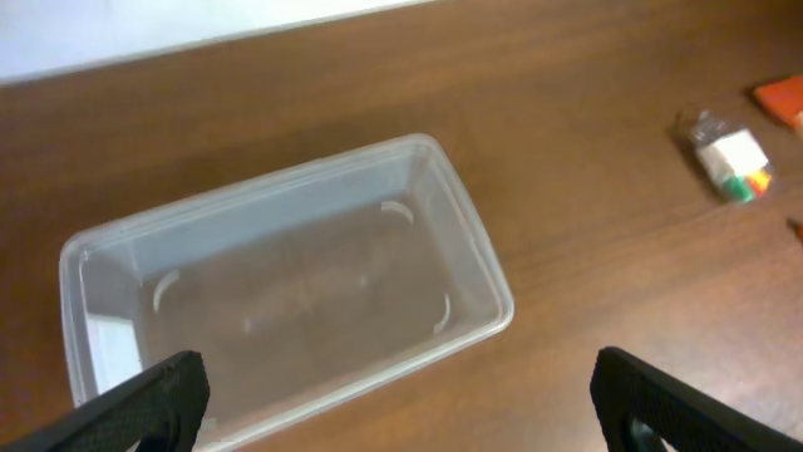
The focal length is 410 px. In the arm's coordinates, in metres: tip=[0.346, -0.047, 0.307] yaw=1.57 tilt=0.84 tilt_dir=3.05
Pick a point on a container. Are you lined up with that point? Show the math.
Container: at (483, 251)
Spot straight below the gripper: (368, 382)
Offset right in the image ≈ 0.093 m
Offset up in the image ≈ 0.106 m
Image right, in the arm's axes = (cos(yaw), sin(yaw)) = (cos(1.57), sin(1.57)) = (0.001, 1.000)
Image up, in the arm's axes = (-sin(yaw), cos(yaw)) = (-1.000, 0.001)
Move = offset right × image right + offset up × image up = 0.093 × (0.001, 1.000) + 0.106 × (-1.000, 0.001) = (-0.106, 0.093) m
New position = tip + move = (0.346, -0.047) + (-0.106, 0.093) = (0.240, 0.046) m
Length of the move = √((-0.106)² + 0.093²) = 0.141 m
Lined up (within 0.02 m)? 0.141 ≥ 0.02, so no
